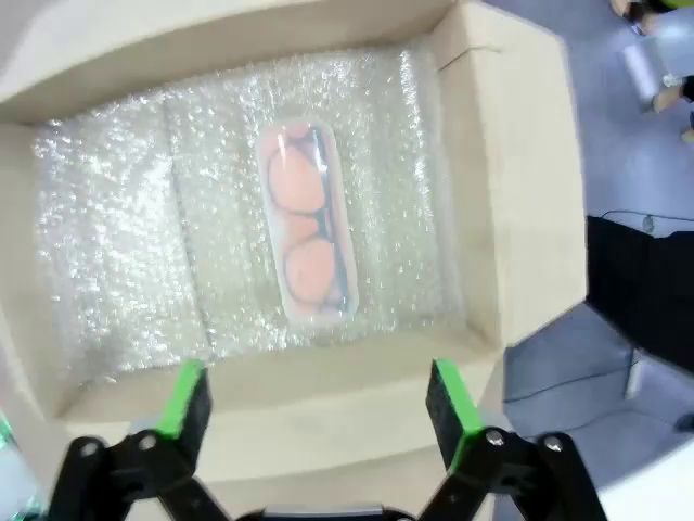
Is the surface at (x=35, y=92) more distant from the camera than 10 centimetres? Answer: Yes.
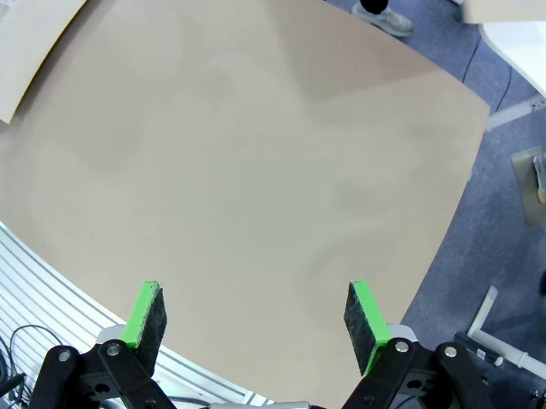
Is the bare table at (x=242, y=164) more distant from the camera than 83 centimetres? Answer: No.
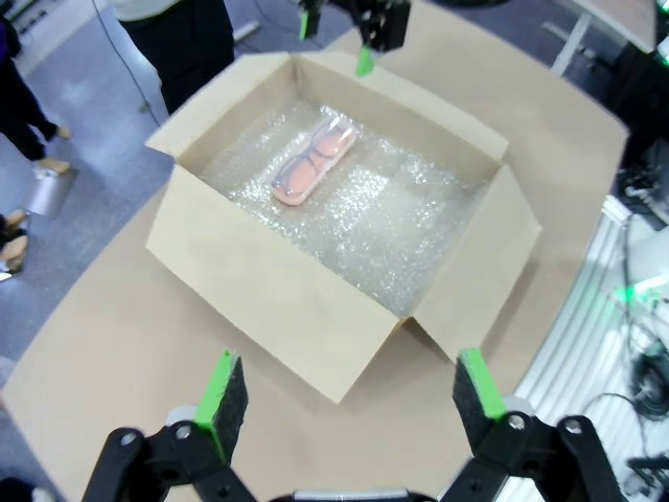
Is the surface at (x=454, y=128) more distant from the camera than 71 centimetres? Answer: No.
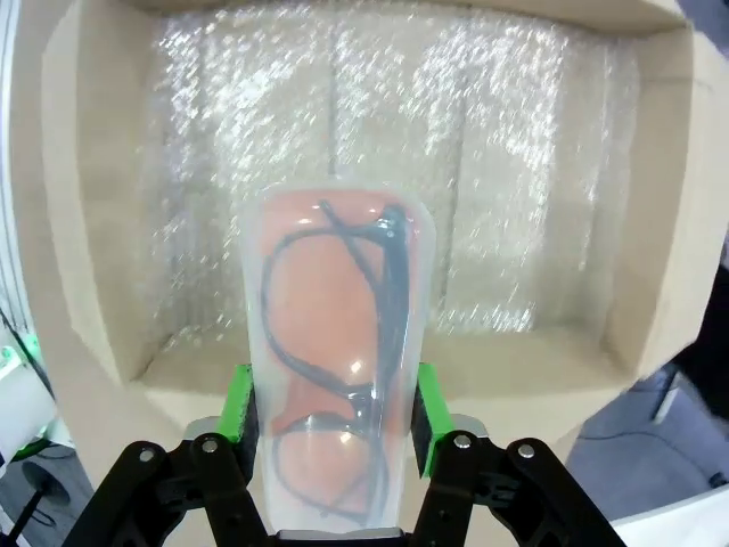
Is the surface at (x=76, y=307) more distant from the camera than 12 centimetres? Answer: Yes.
